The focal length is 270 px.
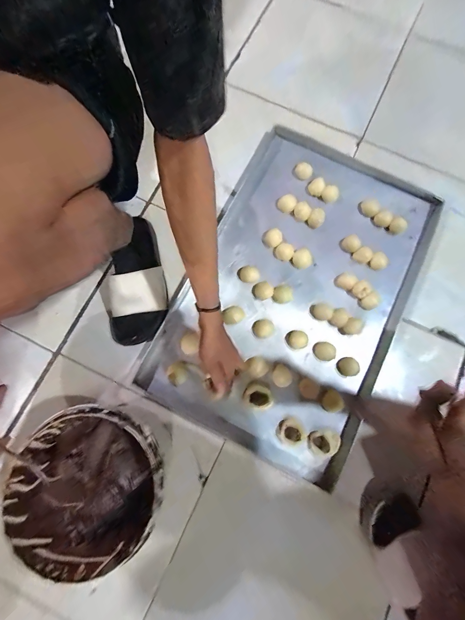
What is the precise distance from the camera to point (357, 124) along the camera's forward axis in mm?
807

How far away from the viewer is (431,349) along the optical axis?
598mm

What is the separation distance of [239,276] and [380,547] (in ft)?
1.917

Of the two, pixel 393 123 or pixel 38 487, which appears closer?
pixel 38 487

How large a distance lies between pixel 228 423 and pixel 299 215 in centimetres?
49.3

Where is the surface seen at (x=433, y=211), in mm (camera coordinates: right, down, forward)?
(481, -235, 655)

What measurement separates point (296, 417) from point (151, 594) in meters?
0.437

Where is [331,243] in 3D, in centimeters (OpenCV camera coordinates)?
(23.5, -15.8, 65.2)

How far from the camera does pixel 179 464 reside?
55.9cm

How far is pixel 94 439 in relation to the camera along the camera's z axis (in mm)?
449

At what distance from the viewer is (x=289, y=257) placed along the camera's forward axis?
0.632 meters

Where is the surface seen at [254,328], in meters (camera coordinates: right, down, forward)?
(0.048, 0.039, 0.599)

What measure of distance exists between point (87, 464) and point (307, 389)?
42.2cm

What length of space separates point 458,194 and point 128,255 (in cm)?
93.7

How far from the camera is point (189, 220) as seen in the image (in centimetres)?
39.0

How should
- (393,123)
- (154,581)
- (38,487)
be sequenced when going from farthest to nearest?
1. (393,123)
2. (154,581)
3. (38,487)

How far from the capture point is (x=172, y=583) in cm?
47.5

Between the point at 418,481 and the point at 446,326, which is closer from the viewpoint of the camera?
the point at 418,481

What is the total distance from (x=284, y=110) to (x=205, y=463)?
848 millimetres

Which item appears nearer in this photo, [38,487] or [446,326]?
[38,487]

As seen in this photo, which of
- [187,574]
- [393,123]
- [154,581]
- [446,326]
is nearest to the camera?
[187,574]

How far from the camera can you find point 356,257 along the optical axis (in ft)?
2.071

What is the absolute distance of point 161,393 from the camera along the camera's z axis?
569mm
